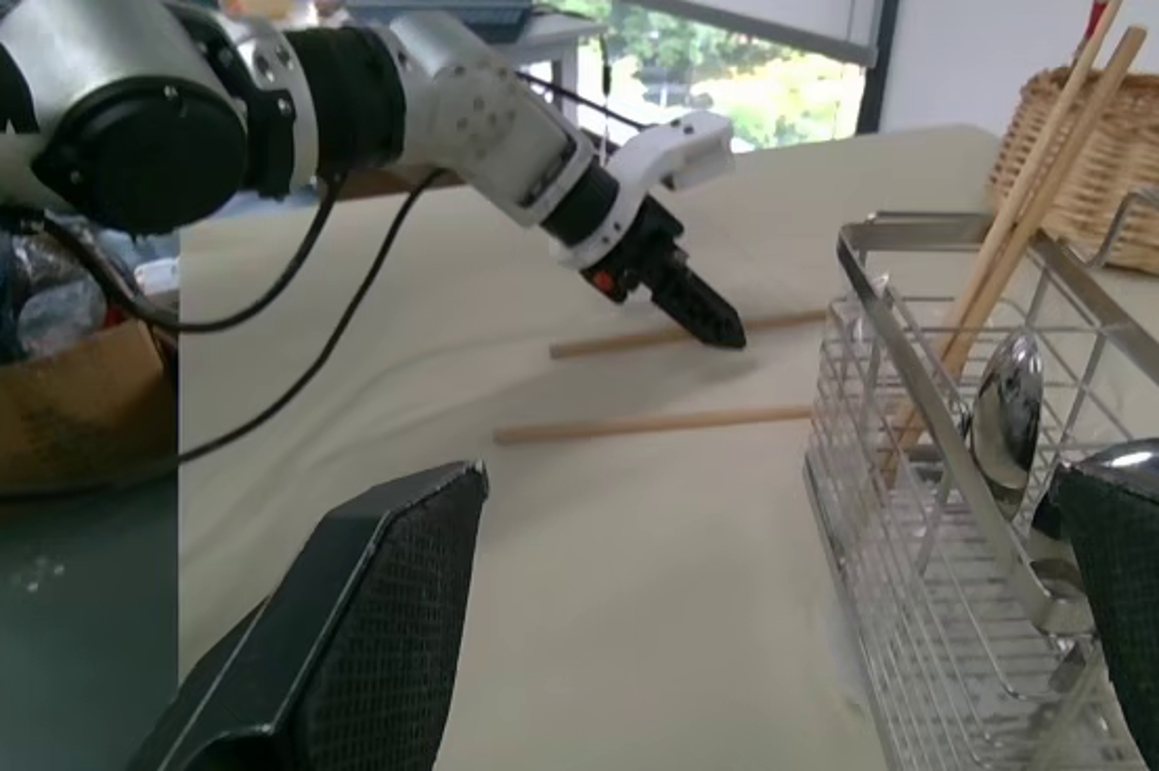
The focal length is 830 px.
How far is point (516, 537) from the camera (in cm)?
37.3
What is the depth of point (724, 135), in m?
0.473
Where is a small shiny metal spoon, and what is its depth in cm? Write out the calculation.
Pixel: (1009, 399)
Edge pixels: (995, 497), (1016, 329)
Size in the image = √((1016 - 995)² + (497 - 329)²) = 169 px
Actual size ≈ 4.2 cm
Depth = focal length × actual size / size in the image = 830 × 4.2 / 169 = 20.6 cm
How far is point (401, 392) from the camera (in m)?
0.457
